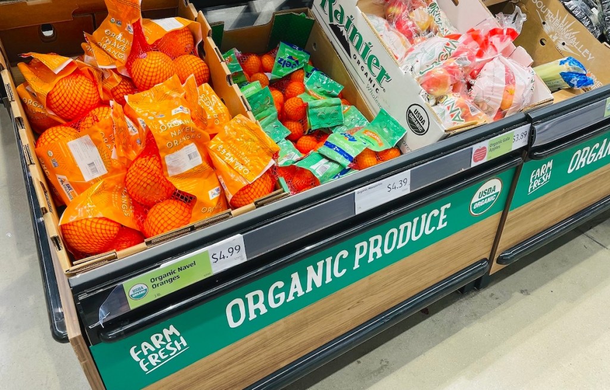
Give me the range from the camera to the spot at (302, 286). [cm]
approximately 155.4 cm
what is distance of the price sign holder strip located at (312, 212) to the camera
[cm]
approximately 142.3 cm
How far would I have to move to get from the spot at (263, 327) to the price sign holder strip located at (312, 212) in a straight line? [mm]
approximately 300 mm
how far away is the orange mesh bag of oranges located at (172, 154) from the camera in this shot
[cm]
approximately 143.7 cm
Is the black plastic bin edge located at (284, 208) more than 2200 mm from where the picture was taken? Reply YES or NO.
NO
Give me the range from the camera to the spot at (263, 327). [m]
approximately 1.556 m
